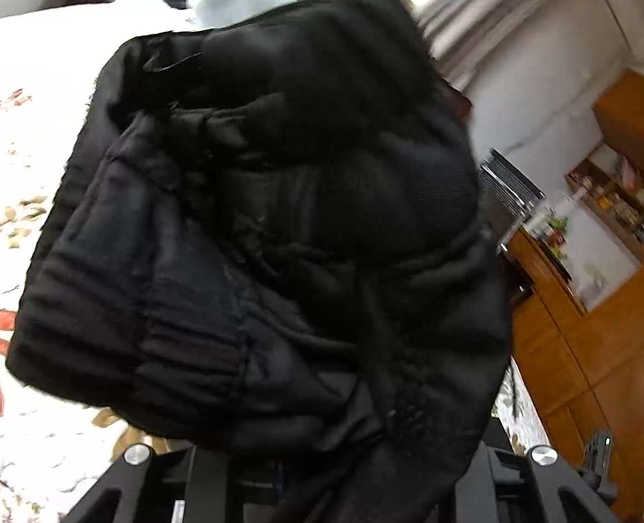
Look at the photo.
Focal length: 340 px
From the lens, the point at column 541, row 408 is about 1.423m away.
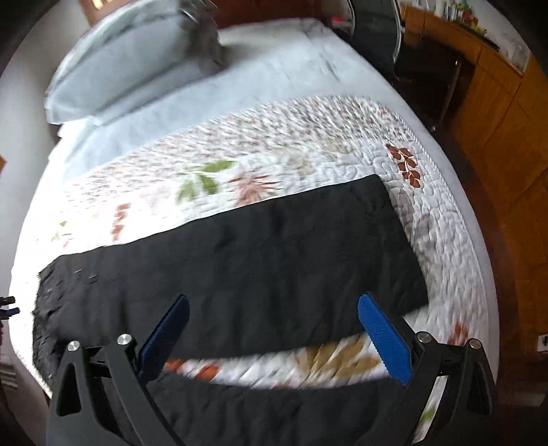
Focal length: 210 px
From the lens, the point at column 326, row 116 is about 0.372m away.
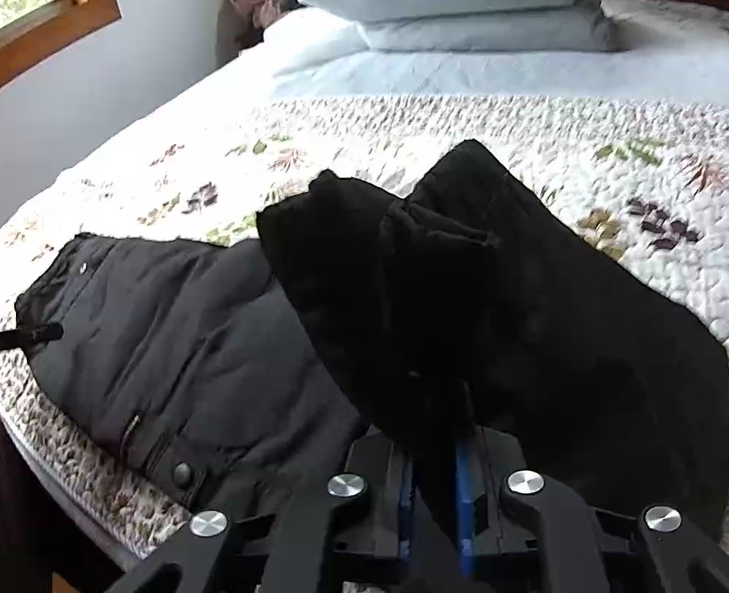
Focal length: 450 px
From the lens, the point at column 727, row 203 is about 0.350m away.
